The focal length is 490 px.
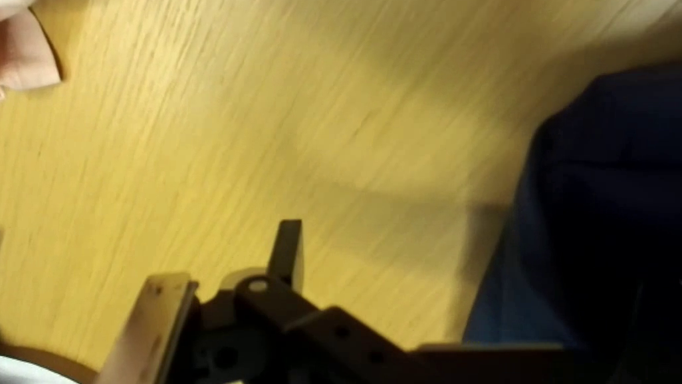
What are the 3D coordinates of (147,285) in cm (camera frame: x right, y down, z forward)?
(-4.5, 2.1, 11.4)

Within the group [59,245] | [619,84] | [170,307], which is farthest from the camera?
[59,245]

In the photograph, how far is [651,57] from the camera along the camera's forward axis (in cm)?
14.6

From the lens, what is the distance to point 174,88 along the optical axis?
21.0 centimetres

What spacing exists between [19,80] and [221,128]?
0.314 feet

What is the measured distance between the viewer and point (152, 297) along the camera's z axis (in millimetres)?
108

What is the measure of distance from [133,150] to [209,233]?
0.05 m

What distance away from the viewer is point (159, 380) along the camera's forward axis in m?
0.09

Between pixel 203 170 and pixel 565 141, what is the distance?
0.15 meters

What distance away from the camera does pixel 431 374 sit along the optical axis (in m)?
0.08

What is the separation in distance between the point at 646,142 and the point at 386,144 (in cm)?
8.6

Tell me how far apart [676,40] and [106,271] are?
285mm

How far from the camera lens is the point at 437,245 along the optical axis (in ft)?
0.66

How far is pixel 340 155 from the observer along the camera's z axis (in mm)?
198

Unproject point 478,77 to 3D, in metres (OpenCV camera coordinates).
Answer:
(0.047, -0.039, 0.166)

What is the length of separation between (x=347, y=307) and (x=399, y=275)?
34mm

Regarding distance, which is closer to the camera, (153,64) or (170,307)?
(170,307)

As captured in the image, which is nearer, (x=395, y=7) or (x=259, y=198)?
(x=395, y=7)

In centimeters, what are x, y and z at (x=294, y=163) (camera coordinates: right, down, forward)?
(-2.0, -1.2, 20.7)

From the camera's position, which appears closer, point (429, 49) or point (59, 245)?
point (429, 49)

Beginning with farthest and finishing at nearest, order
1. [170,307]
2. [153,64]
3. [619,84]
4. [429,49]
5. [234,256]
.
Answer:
[234,256], [153,64], [429,49], [619,84], [170,307]

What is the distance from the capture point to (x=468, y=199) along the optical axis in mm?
188

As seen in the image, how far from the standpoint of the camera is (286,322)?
0.327 feet
